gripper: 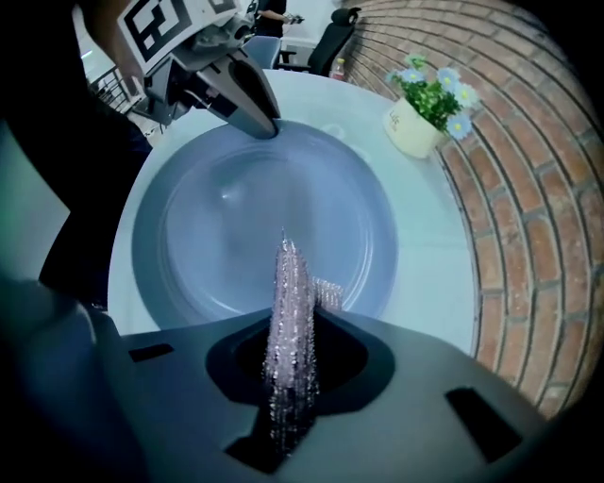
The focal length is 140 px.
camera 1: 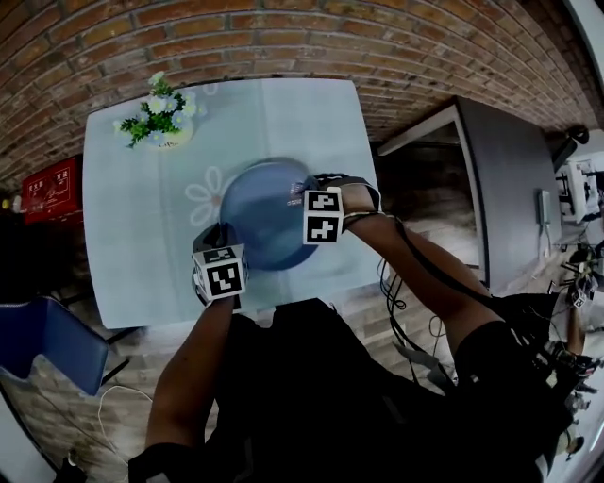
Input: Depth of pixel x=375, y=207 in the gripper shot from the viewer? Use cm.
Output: Approximately 13.6 cm.
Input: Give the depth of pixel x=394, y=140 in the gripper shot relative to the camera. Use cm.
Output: Approximately 21.4 cm.
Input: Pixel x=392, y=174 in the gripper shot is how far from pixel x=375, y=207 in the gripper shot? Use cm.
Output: Approximately 11.5 cm.
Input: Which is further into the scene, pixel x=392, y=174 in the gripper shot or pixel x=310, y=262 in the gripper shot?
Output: Pixel x=392, y=174 in the gripper shot.
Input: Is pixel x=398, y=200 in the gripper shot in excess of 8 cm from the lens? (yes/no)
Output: Yes.
